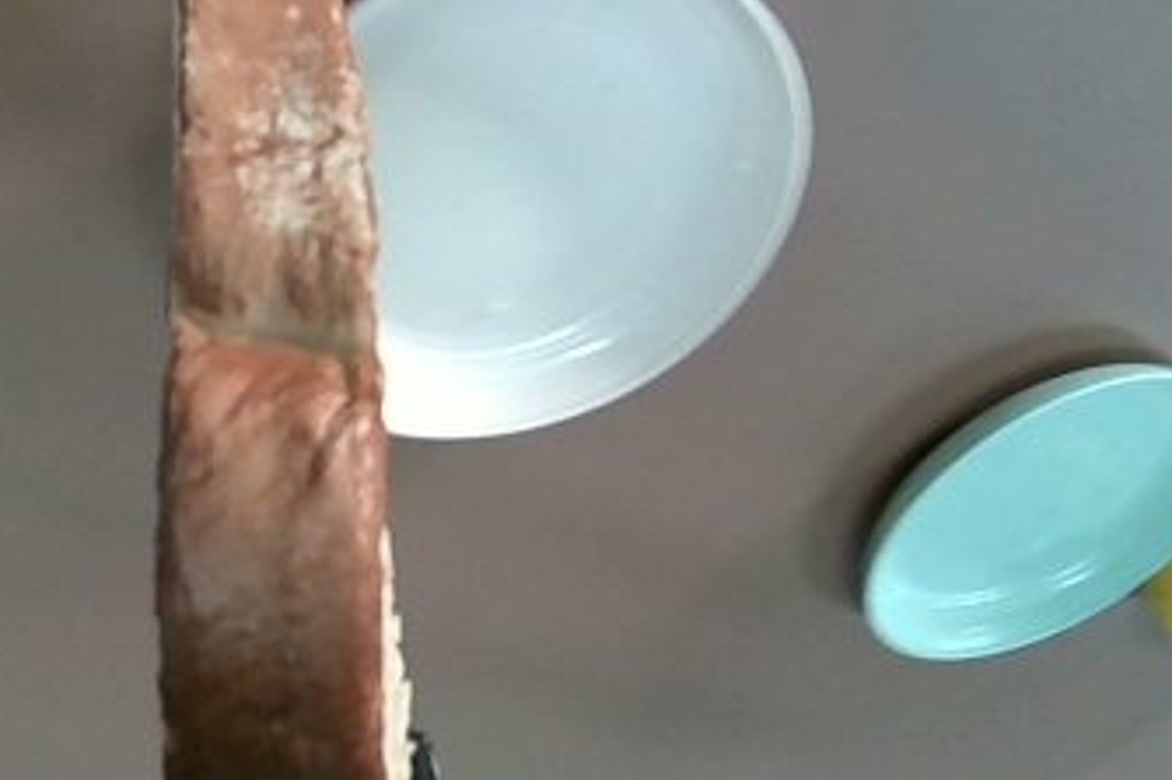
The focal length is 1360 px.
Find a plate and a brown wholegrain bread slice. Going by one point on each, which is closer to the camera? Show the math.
Plate: pixel (589, 106), depth ≈ 44.5 cm
Brown wholegrain bread slice: pixel (278, 631), depth ≈ 9.8 cm
Compare the depths: 9.8 < 44.5
Closer: brown wholegrain bread slice
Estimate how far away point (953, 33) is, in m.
0.477
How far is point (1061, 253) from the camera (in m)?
0.566
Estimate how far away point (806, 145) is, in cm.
46.0
